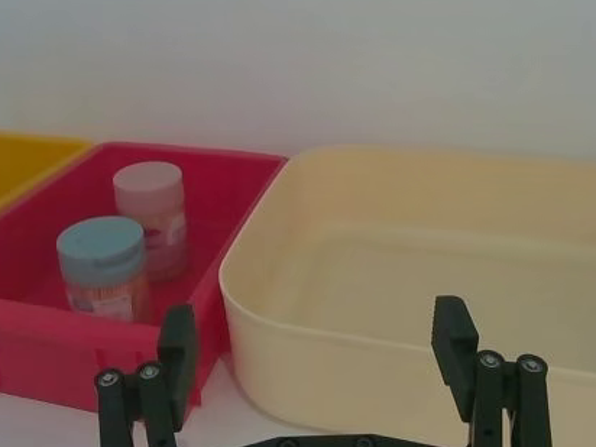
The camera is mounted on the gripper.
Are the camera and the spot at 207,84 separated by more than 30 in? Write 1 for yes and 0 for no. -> 0
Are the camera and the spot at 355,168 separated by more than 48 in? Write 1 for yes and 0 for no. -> 0
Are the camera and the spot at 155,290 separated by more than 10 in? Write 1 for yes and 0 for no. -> 1
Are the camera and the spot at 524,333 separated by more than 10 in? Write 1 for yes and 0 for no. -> 1
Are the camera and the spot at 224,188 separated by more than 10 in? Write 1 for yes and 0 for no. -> 1
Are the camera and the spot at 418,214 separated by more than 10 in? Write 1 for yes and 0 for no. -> 1
